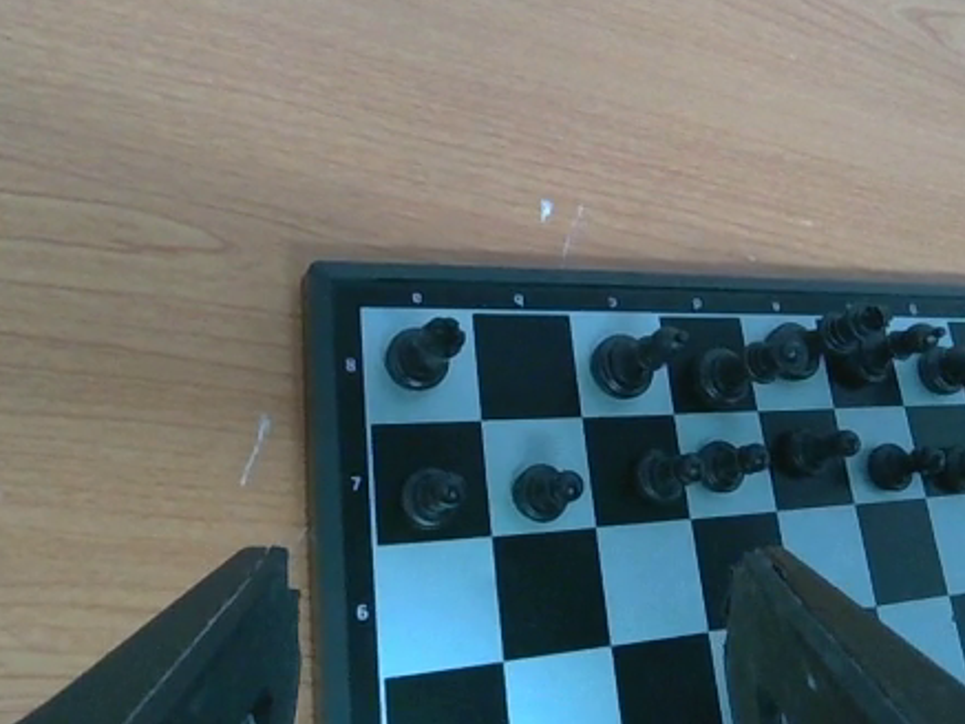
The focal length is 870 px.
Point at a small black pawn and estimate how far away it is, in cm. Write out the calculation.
Location: (433, 495)
Edges: (433, 469), (433, 528)
Size in pixels = 528 - 469 = 59 px
Physical size ≈ 1.6 cm
Distance from the camera = focal length * physical size / size in pixels = 870 * 1.6 / 59 = 23.6 cm
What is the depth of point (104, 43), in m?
0.256
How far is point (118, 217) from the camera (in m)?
0.240
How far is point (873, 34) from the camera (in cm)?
38.9
